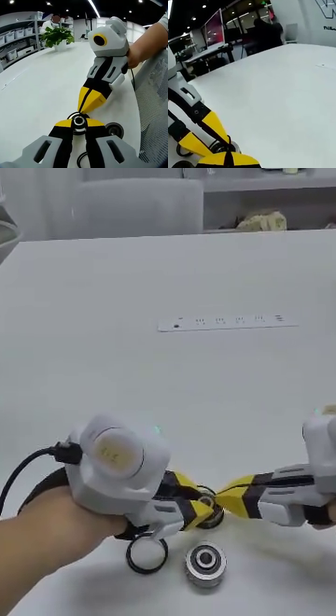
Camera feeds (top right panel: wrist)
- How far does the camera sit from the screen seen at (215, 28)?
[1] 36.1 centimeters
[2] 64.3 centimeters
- [2] 64.3 centimeters
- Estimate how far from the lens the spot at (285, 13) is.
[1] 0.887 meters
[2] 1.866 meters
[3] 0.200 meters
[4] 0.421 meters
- [2] 1.866 meters
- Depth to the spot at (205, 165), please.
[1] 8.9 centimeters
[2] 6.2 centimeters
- [2] 6.2 centimeters
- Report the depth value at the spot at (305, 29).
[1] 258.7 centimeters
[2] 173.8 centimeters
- [2] 173.8 centimeters
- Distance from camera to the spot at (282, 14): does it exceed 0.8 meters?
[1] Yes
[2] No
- [1] Yes
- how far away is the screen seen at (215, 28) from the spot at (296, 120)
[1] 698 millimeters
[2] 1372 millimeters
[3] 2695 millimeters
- [1] 698 millimeters
